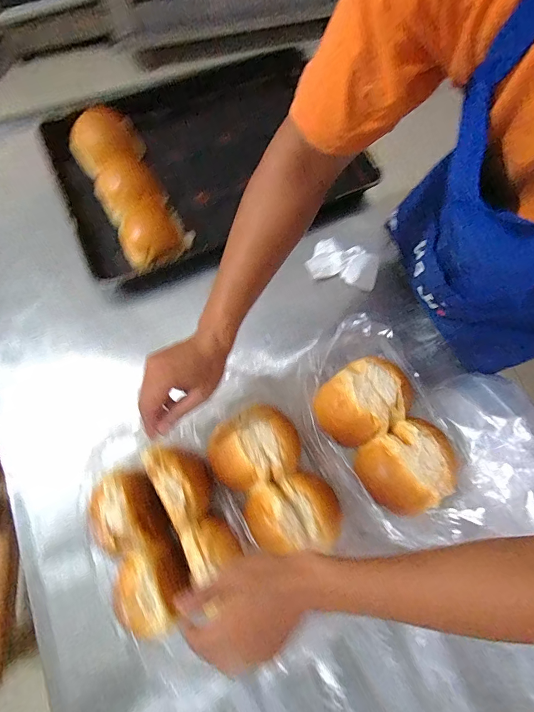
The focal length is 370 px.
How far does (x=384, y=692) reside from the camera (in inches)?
19.82

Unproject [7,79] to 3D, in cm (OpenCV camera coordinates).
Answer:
(-119.5, -127.2, 169.8)

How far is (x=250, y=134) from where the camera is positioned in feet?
2.584

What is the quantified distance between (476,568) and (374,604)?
10.3 cm

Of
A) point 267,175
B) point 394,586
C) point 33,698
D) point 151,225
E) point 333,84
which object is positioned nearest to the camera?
point 333,84

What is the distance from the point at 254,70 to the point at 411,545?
0.953 metres

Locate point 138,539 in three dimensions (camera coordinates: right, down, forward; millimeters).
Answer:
(-166, 237, 477)

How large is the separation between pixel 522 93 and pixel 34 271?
0.772 m

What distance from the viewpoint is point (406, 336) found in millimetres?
690

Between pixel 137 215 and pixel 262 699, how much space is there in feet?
2.583

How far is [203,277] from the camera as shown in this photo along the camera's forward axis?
0.731 meters

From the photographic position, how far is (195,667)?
0.480 meters

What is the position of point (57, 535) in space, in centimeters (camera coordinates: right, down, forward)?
(-32.7, 27.9, 57.4)

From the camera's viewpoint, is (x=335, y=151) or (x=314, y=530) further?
(x=314, y=530)

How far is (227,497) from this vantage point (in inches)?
21.23

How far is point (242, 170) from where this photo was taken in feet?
2.563

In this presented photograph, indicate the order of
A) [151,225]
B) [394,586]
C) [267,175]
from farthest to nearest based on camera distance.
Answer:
[151,225] > [267,175] > [394,586]

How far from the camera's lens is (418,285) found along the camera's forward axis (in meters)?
0.592

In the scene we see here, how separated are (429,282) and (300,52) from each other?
637mm

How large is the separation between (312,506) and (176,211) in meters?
0.581

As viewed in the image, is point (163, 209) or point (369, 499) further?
point (163, 209)

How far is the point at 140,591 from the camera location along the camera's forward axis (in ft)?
1.521

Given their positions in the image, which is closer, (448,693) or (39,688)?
(448,693)
